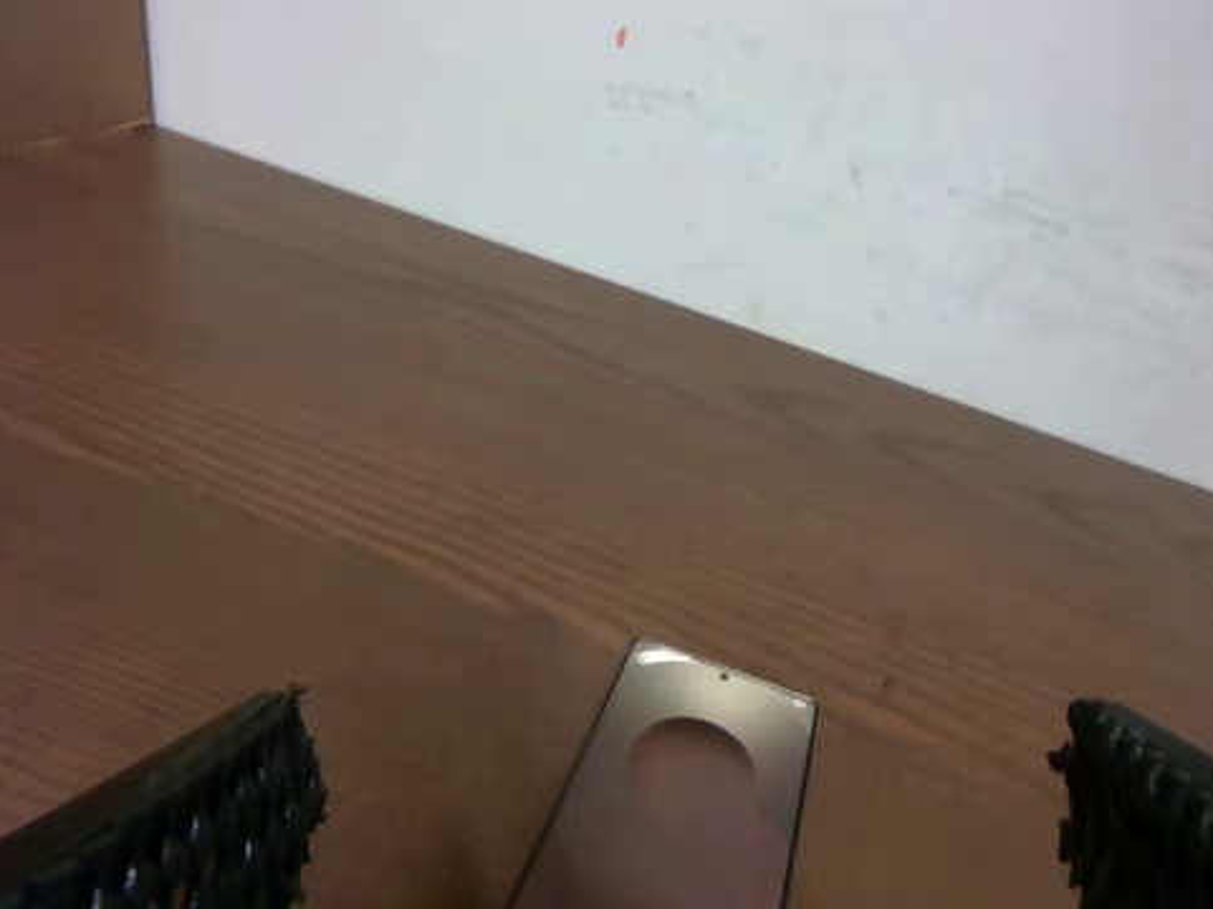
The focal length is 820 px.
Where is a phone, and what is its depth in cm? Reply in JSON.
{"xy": [673, 824], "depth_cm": 26.2}
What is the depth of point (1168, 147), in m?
0.507
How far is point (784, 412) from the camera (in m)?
0.508
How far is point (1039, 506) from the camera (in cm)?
50.2
